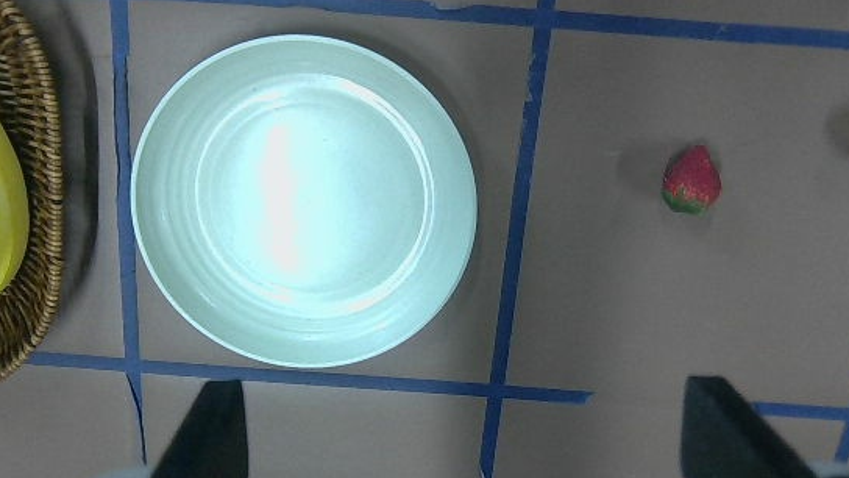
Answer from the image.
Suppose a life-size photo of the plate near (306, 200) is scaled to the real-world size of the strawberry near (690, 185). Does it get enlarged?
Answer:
no
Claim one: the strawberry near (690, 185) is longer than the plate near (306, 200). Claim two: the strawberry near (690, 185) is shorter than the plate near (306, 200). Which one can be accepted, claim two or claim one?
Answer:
claim two
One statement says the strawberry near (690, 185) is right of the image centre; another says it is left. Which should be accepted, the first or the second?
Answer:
the first
